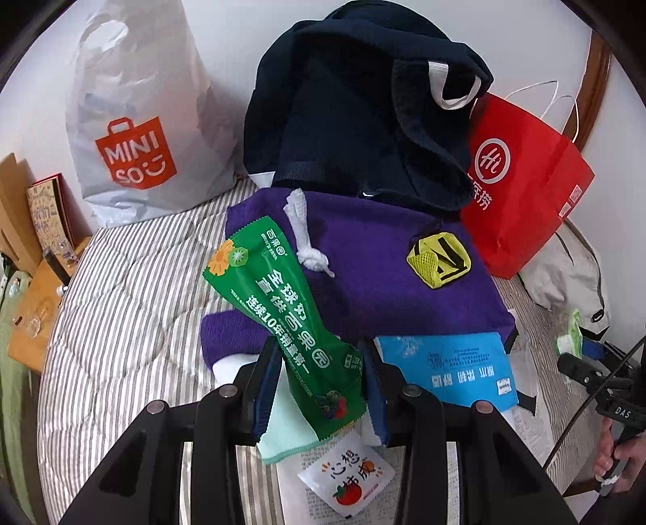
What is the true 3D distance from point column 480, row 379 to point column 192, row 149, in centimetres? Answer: 38.1 centimetres.
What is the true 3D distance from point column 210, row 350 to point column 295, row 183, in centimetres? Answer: 22.5 centimetres.
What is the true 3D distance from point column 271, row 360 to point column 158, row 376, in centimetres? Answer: 16.3 centimetres.
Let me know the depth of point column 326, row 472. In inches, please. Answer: 6.2 inches.
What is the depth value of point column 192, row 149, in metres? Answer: 0.232 metres.
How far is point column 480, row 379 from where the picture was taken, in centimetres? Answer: 17.2 centimetres.
